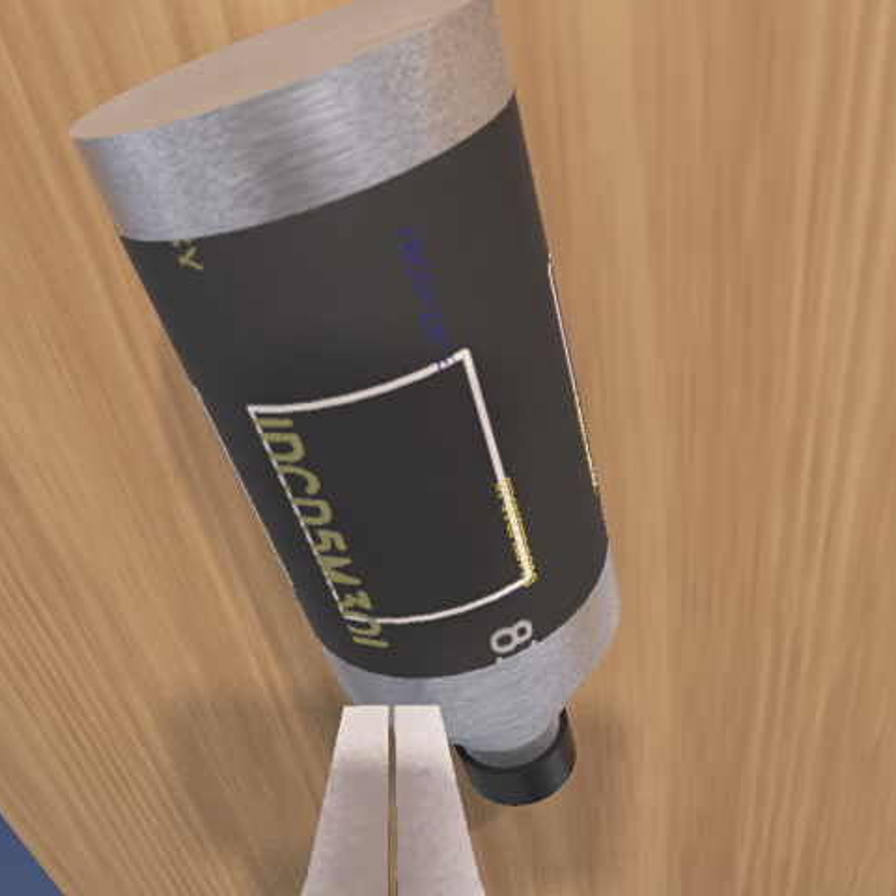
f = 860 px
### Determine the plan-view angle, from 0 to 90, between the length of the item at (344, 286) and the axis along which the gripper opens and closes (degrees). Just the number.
73

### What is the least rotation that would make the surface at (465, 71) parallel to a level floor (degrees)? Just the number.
65

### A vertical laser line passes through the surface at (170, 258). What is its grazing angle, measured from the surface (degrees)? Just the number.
66

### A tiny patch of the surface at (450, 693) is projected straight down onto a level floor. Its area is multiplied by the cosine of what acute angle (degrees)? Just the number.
6

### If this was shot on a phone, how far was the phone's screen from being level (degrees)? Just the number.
38

